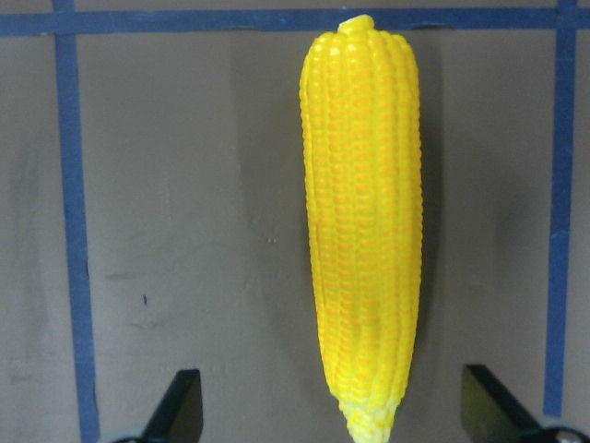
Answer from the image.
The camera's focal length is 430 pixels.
For the log: distance between the point at (221, 127) and the point at (47, 326) in m? Number only.
0.130
What's the spatial distance between the point at (434, 180) and the point at (193, 223) in m? Number only.
0.119
please estimate depth for the point at (193, 223)
(Unit: m) Number only.
0.207
depth from camera for the point at (292, 45)
(Unit: m) Number only.
0.199
Distance of the point at (522, 285) relative to the point at (149, 240) in m? Number only.
0.186
How far is the point at (522, 285) from where the picture was taken in m? Number only.
0.215
